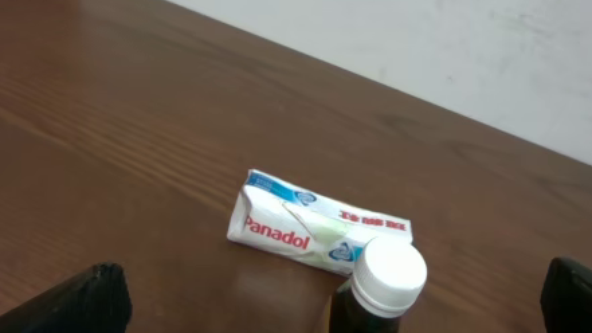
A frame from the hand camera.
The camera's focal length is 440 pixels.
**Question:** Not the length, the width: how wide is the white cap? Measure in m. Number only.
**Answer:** 0.029

